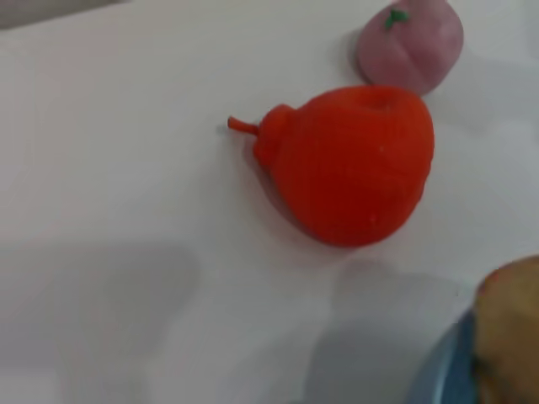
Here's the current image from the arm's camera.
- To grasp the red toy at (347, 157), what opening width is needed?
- 7.6 cm
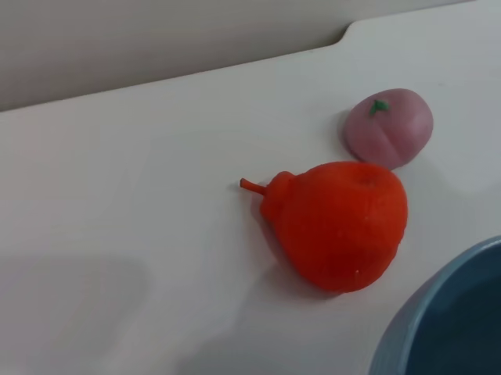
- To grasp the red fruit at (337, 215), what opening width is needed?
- 7.5 cm
